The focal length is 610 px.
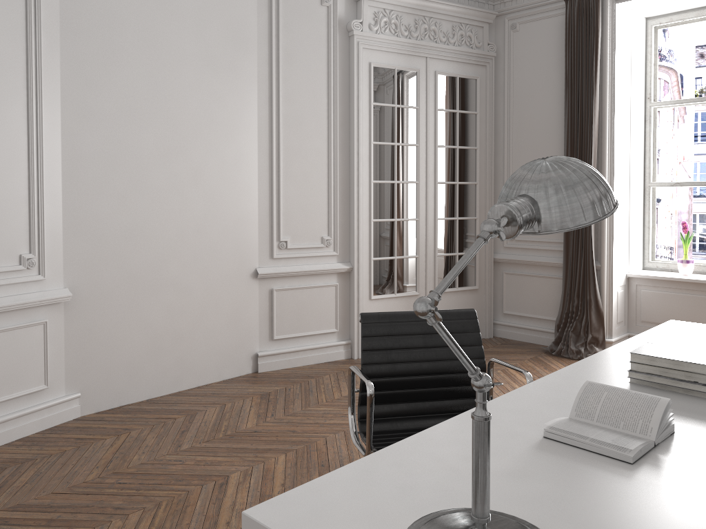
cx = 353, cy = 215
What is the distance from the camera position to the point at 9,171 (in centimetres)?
342

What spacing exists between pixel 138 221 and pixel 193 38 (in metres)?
1.36

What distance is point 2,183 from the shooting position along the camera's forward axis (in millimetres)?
3379

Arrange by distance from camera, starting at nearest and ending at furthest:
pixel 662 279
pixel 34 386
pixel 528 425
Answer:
pixel 528 425 < pixel 34 386 < pixel 662 279

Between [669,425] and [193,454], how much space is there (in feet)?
8.09

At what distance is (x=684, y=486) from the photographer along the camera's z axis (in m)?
1.30

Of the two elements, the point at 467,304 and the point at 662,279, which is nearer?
the point at 662,279

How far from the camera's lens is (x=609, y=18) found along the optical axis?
5156 mm

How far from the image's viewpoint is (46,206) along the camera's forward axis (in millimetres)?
3615

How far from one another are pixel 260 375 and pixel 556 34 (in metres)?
3.93

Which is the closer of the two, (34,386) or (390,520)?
(390,520)

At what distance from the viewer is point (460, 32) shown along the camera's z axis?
5636 mm

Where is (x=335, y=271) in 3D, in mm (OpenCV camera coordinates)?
(-147, 473, 5085)

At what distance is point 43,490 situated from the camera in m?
2.84

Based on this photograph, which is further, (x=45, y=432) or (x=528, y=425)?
(x=45, y=432)

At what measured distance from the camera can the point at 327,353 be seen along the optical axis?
16.6 ft

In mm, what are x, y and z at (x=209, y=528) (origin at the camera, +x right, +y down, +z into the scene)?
(-594, 1296, 2517)

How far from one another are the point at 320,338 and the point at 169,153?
1.96m

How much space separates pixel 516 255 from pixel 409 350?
12.3ft

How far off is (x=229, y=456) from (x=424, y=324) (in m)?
1.53

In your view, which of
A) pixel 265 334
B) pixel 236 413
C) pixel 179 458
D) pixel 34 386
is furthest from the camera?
pixel 265 334

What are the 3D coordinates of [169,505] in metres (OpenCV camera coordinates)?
(-0.81, 1.29, 2.71)

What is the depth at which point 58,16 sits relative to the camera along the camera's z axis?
12.0 feet
